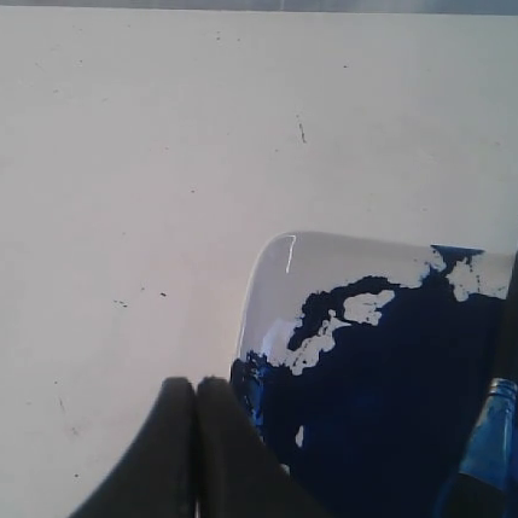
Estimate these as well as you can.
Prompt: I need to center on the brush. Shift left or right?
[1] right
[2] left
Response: 1

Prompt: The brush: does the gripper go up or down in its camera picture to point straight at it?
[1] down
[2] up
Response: 1

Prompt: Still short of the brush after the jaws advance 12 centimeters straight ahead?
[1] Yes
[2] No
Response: 2

